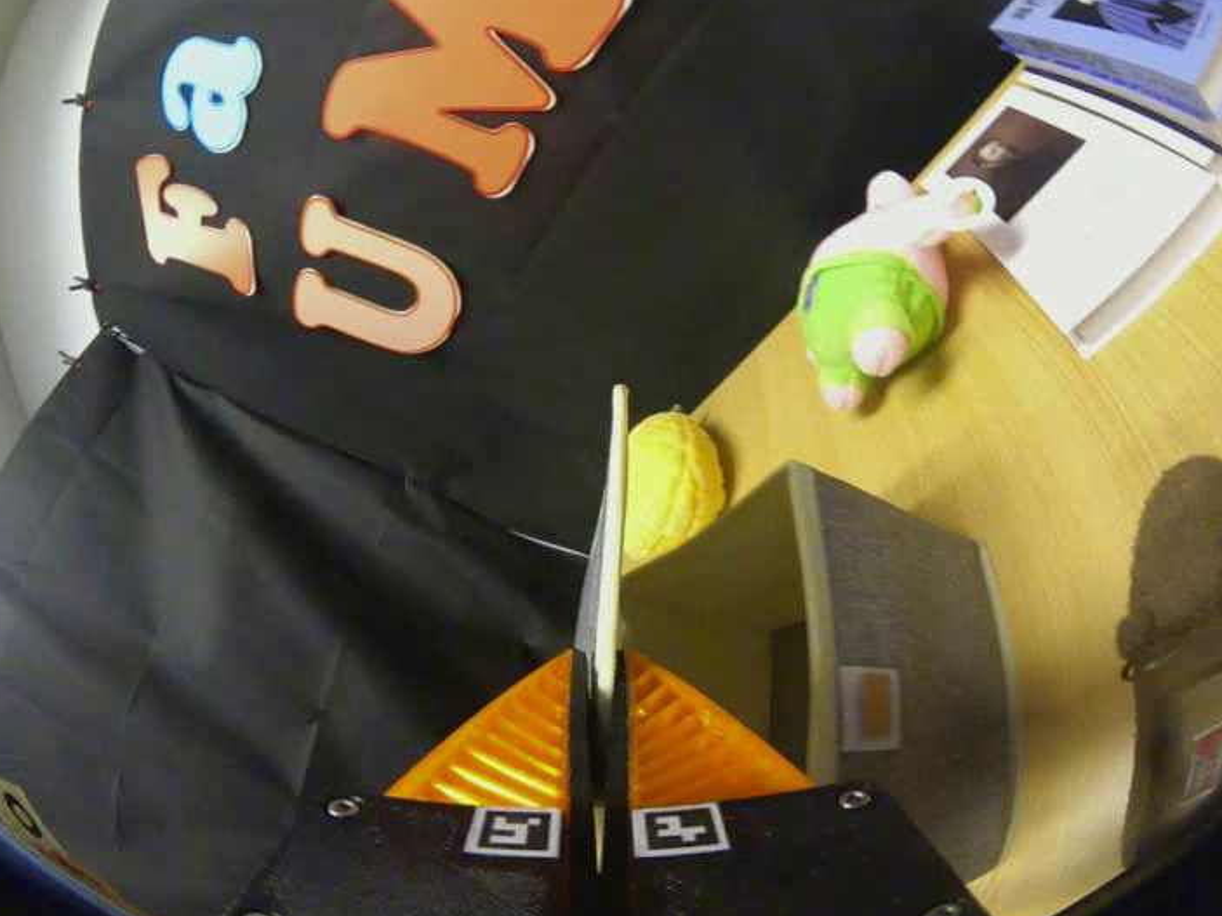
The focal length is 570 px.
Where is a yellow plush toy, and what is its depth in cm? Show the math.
Pixel: (673, 503)
Edge pixels: (627, 484), (723, 489)
Apparent size = √((723 − 627)² + (489 − 484)²) = 96 px
Actual size ≈ 10.2 cm
Depth = focal length × actual size / apparent size = 570 × 10.2 / 96 = 60.6 cm
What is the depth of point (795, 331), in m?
0.647
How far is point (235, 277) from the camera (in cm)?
86.1
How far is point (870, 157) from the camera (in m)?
0.566
